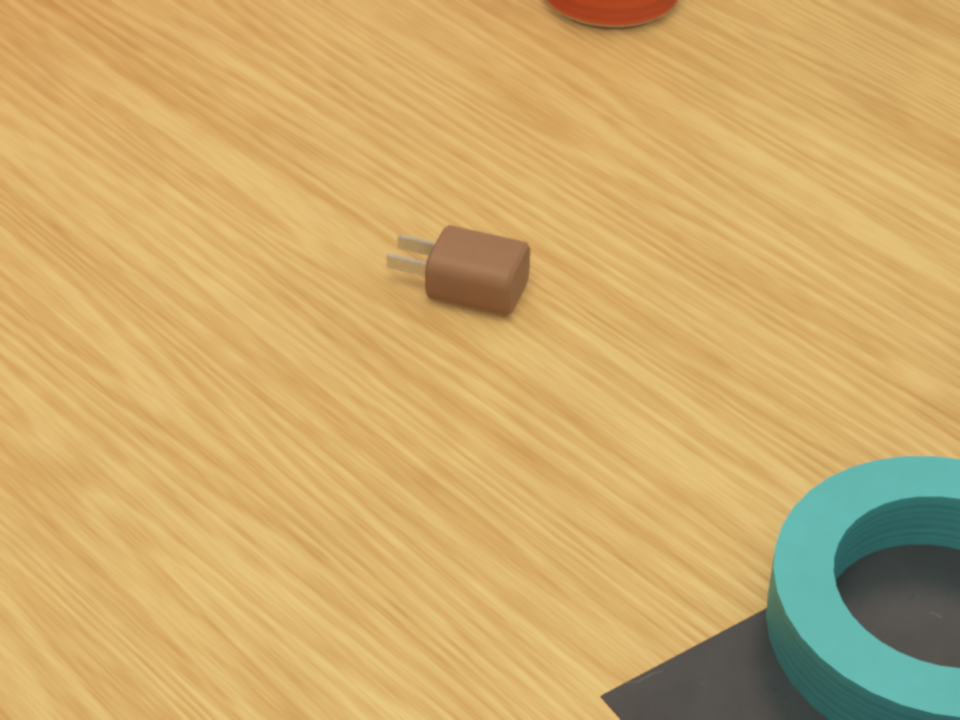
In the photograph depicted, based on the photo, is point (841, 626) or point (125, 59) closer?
point (841, 626)

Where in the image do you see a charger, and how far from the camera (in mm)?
[468, 268], 817 mm

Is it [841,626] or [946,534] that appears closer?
[841,626]

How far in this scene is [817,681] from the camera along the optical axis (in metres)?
0.678

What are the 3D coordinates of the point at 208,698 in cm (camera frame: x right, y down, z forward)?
(-8.8, 11.0, 68.6)

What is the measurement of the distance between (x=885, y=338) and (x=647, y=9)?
22.9 cm

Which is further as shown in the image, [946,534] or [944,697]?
[946,534]

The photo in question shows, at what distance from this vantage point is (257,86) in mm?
943

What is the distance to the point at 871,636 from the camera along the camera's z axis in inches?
26.66

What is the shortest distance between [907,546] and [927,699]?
0.299 feet

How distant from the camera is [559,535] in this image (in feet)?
2.435

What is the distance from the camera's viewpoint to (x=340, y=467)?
76.6 centimetres

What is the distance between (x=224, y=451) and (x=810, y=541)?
8.45 inches

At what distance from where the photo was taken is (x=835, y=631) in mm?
679

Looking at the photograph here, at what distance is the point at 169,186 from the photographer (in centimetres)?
88.8

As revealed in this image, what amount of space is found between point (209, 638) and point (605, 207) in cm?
27.5

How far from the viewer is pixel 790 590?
0.691 meters

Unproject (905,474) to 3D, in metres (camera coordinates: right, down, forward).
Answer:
(0.147, 0.040, 0.732)
